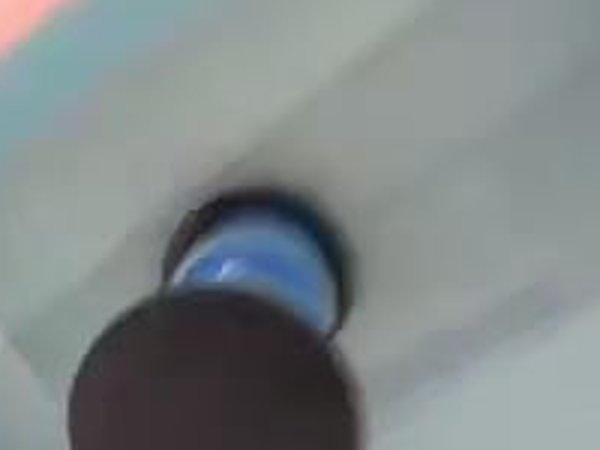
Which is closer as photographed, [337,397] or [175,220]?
[337,397]

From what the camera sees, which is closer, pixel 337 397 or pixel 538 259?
pixel 337 397

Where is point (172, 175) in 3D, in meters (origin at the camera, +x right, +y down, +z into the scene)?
(-0.032, -0.012, 0.244)

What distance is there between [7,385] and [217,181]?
0.263 ft

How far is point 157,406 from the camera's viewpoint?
0.149 m

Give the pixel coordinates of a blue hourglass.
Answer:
(217,418)

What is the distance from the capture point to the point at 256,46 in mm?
239

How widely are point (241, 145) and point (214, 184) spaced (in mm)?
11

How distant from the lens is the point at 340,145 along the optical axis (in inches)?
9.56

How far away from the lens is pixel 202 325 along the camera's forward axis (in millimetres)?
146

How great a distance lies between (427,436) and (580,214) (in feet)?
0.213

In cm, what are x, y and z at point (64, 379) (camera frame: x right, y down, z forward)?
(-6.3, 4.1, 25.5)

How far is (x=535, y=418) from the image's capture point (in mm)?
255

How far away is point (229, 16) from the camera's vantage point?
0.779 feet

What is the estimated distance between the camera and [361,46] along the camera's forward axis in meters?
0.239

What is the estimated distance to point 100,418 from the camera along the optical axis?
0.150 meters

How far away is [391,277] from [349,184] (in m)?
0.025

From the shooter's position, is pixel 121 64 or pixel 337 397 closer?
pixel 337 397
